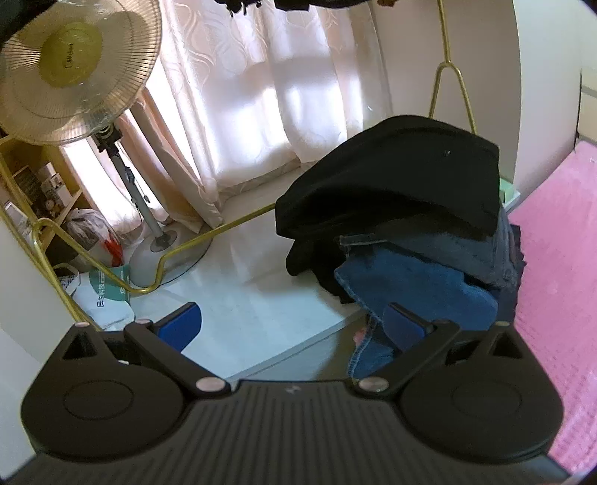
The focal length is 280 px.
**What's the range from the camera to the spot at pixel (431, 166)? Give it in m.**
0.429 m

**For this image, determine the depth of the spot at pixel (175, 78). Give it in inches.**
25.7 in

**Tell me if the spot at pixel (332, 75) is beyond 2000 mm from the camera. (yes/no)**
no

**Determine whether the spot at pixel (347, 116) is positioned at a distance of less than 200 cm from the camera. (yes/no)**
yes

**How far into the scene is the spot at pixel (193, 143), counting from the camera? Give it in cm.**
78.9 cm

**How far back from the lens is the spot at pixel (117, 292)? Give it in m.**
0.853 m

